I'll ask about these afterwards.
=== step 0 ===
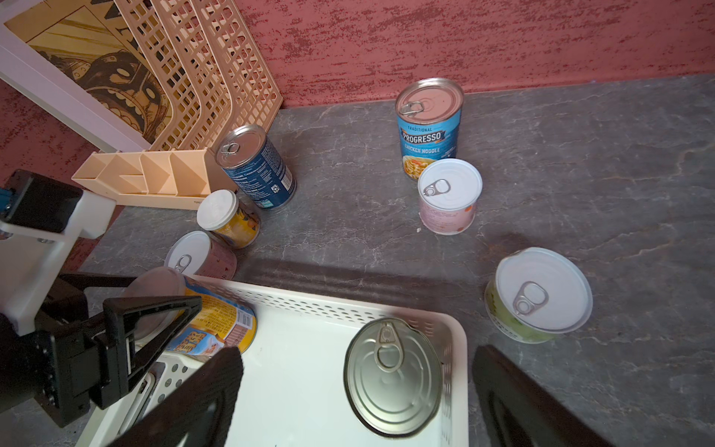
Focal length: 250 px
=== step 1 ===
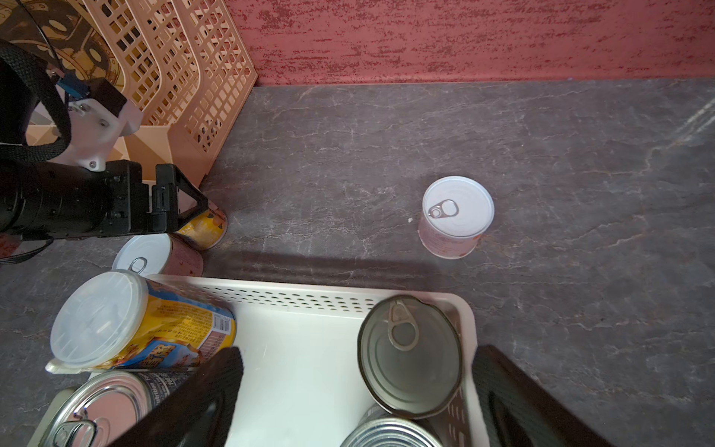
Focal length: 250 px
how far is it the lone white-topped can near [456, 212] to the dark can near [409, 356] Roughly 15.9 centimetres
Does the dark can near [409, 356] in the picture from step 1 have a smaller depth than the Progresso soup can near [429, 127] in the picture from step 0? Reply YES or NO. YES
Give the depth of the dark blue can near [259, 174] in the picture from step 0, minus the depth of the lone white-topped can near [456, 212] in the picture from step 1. 10.6 centimetres
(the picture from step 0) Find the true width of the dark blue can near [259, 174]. Roughly 8.0 centimetres
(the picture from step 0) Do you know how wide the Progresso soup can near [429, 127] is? Roughly 7.6 centimetres
